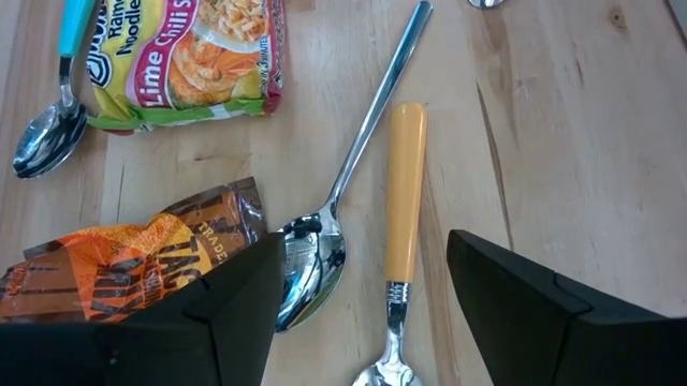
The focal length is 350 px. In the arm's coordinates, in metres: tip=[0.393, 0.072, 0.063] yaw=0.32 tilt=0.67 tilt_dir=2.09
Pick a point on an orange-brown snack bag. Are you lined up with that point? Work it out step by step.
Orange-brown snack bag: at (118, 266)
Where the gripper would land if lowered vertically: (385, 267)
Gap right in the image ≈ -0.134 m
Gap up in the image ≈ 0.001 m
Image right, in the arm's axes = (cos(yaw), sin(yaw)) = (cos(0.32), sin(0.32)) = (0.949, 0.315)
Image up, in the arm's axes = (-sin(yaw), cos(yaw)) = (-0.315, 0.949)
Move = gap right × image right + gap up × image up = -0.134 × (0.949, 0.315) + 0.001 × (-0.315, 0.949) = (-0.127, -0.041) m
Goal = tip + move = (0.393, 0.072) + (-0.127, -0.041) = (0.266, 0.031) m
Length of the move = √((-0.127)² + (-0.041)²) = 0.133 m
Lined up (within 0.02 m)? 0.133 ≥ 0.02, so no
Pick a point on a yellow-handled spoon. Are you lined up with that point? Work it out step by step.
Yellow-handled spoon: at (399, 231)
Where the gripper would land if lowered vertically: (385, 267)
Gap right in the image ≈ 0.008 m
Gap up in the image ≈ 0.017 m
Image right, in the arm's axes = (cos(yaw), sin(yaw)) = (cos(0.32), sin(0.32)) = (0.949, 0.315)
Image up, in the arm's axes = (-sin(yaw), cos(yaw)) = (-0.315, 0.949)
Move = gap right × image right + gap up × image up = 0.008 × (0.949, 0.315) + 0.017 × (-0.315, 0.949) = (0.002, 0.019) m
Goal = tip + move = (0.393, 0.072) + (0.002, 0.019) = (0.395, 0.091) m
Length of the move = √(0.002² + 0.019²) = 0.019 m
Lined up (within 0.02 m)? 0.019 < 0.02, so yes
